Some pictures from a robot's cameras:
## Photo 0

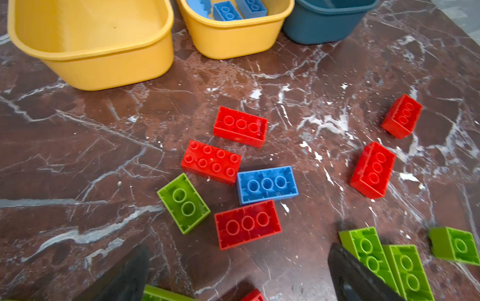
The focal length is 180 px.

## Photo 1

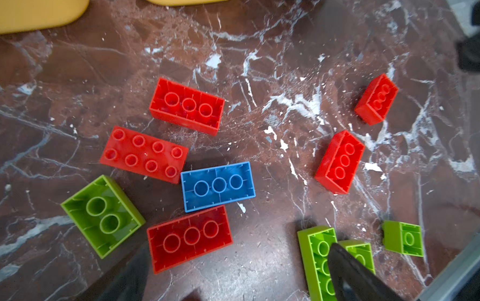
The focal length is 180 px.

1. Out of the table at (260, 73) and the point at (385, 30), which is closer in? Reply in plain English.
Comparing how far the table at (260, 73) and the point at (385, 30) are from the camera, the nearer is the table at (260, 73).
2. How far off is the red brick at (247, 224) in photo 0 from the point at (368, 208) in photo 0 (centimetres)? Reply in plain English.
Going straight from the point at (368, 208) in photo 0 to the red brick at (247, 224) in photo 0 covers 16.1 cm.
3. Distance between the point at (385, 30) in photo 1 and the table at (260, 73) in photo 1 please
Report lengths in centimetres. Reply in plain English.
Straight-line distance, the point at (385, 30) in photo 1 to the table at (260, 73) in photo 1: 26.8 cm.
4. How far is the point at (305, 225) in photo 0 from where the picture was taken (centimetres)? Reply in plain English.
The point at (305, 225) in photo 0 lies at roughly 21.4 cm from the camera.
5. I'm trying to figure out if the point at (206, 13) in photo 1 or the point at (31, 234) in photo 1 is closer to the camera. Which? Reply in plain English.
Looking at the point at (206, 13) in photo 1 and the point at (31, 234) in photo 1, the camera sits closer to the point at (31, 234) in photo 1.
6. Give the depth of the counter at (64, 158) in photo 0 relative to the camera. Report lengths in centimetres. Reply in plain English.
The counter at (64, 158) in photo 0 is at a depth of 20.4 cm.
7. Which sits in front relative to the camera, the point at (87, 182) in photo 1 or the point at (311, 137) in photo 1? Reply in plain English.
Between the point at (87, 182) in photo 1 and the point at (311, 137) in photo 1, the one that comes first in depth is the point at (87, 182) in photo 1.
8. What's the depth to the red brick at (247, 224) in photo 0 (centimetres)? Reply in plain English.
Seen from the camera, the red brick at (247, 224) in photo 0 lies at a depth of 18.9 cm.
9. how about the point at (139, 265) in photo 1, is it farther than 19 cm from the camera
no
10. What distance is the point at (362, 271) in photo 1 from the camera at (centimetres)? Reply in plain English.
From the look of it, the point at (362, 271) in photo 1 is 7.1 cm from the camera.
